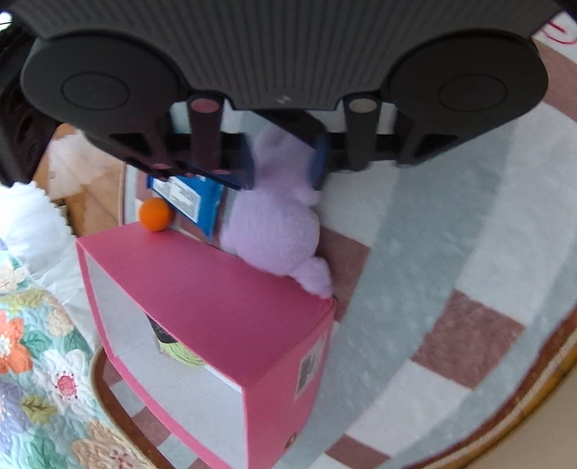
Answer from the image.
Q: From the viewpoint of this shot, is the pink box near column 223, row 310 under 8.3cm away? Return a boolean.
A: false
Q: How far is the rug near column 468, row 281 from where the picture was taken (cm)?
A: 14.4cm
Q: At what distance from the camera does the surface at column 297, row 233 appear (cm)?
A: 16.3cm
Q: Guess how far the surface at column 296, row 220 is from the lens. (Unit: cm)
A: 16.1cm
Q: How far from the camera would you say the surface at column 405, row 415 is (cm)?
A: 19.1cm
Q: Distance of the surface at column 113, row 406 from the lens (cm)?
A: 32.6cm
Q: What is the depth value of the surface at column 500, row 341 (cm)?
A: 13.5cm
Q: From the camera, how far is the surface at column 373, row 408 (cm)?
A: 20.9cm
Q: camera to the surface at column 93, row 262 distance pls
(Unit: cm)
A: 28.1cm
